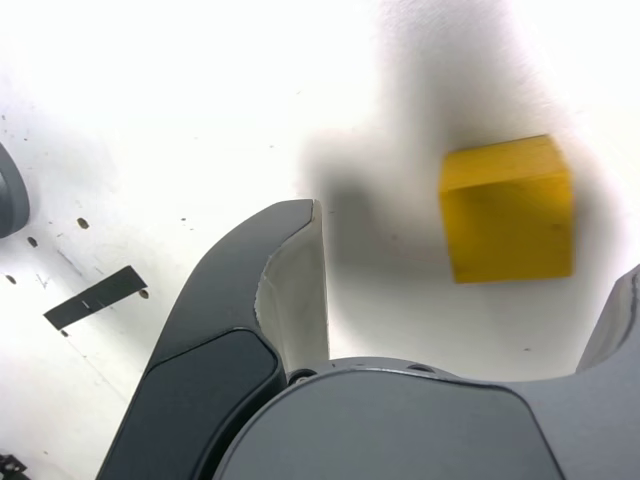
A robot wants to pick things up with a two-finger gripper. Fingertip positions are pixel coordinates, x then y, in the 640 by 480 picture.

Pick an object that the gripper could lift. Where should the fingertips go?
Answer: [[423, 209], [593, 187]]

